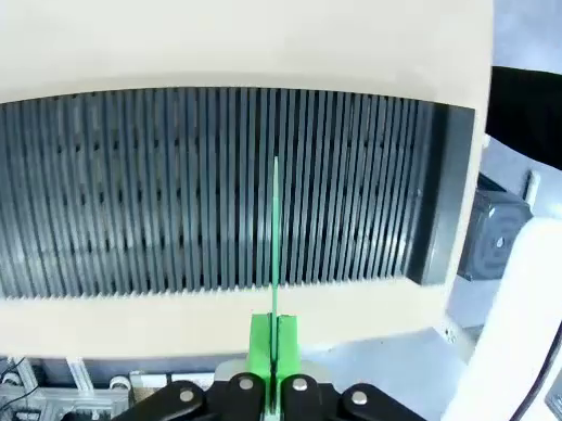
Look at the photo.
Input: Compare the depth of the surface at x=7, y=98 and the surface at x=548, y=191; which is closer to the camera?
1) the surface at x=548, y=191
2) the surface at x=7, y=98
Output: 2
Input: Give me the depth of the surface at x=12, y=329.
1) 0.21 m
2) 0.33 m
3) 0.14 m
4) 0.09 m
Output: 2
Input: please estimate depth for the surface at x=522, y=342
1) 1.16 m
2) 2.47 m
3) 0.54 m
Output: 3
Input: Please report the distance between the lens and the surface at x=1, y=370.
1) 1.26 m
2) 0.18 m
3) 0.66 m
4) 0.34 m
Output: 1
